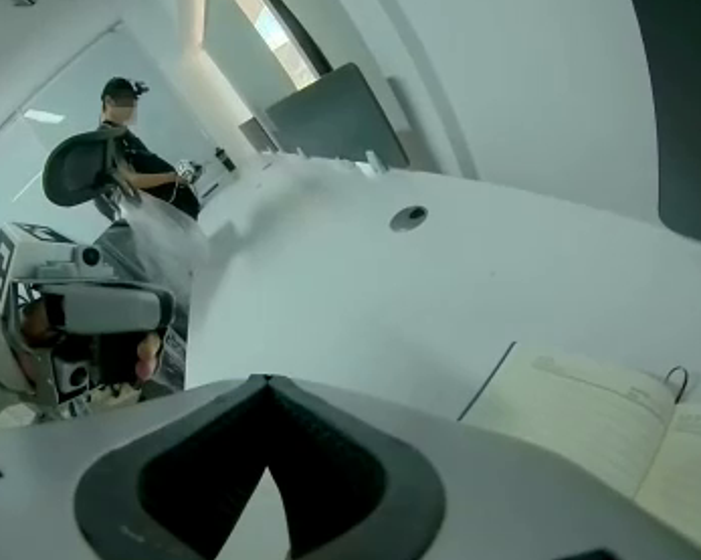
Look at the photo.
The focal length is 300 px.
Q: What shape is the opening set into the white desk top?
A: Round, seen as an oval.
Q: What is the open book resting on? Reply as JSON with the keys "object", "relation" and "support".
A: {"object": "open book", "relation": "on", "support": "white desk"}
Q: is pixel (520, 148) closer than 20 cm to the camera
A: no
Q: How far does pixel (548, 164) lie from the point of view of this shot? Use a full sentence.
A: The camera sees pixel (548, 164) at a depth of 40.5 cm.
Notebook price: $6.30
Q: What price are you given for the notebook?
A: The notebook's price is $6.30.
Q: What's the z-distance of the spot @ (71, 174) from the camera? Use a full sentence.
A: The camera is separated from the spot @ (71, 174) by 54.3 cm.
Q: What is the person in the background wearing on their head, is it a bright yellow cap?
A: No, the cap is black.
